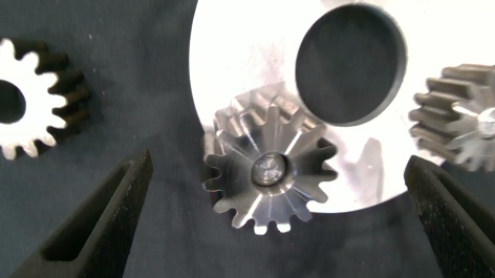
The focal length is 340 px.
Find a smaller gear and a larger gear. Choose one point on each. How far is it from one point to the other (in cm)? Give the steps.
Smaller gear: pixel (5, 97), depth ≈ 12.2 cm
Larger gear: pixel (270, 169), depth ≈ 12.6 cm
Gap across the image ≈ 10.0 cm
Depth gap = 12.6 - 12.2 = 0.4 cm
Total distance = √(gap across the image² + depth gap²) = √(10.0² + 0.4²) = 10.0 cm
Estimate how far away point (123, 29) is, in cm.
13.5
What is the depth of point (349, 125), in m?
0.161
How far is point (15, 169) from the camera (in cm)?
14.8
